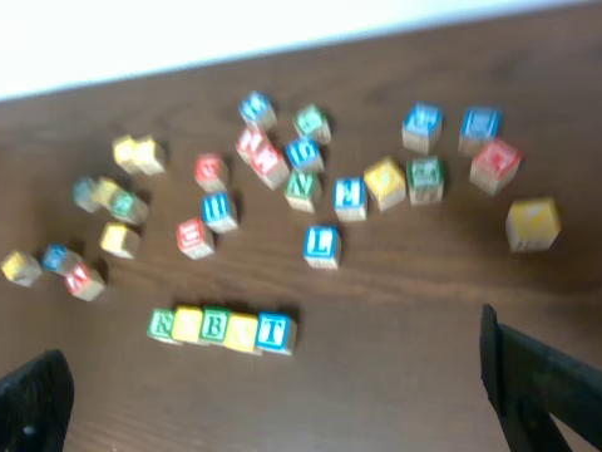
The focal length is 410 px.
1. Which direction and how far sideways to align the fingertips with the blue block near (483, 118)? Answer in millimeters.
The lateral shift required before the jaws line up with the blue block near (483, 118) is 213 millimeters right.
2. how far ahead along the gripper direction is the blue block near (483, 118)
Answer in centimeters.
Projected onto the approach axis, the distance from the fingertips to the blue block near (483, 118) comes to 33 centimeters.
